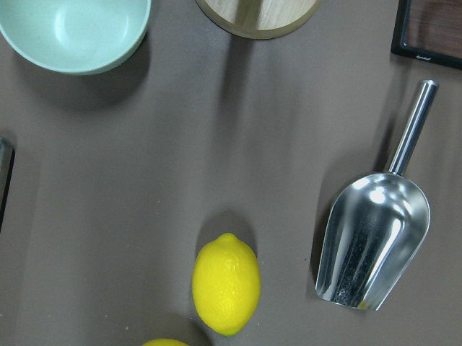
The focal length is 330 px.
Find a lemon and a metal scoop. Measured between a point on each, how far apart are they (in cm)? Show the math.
Lemon: pixel (227, 272), depth: about 29.0 cm
Metal scoop: pixel (379, 218), depth: about 33.2 cm
Offset in the image plane: about 15.7 cm
Depth offset = 33.2 - 29.0 = 4.2 cm
Distance = sqrt(offset in the image plane^2 + depth offset^2) = sqrt(15.7^2 + 4.2^2) = 16.3 cm
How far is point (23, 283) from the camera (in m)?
0.334
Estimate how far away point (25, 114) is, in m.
0.338
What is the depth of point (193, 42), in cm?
35.4
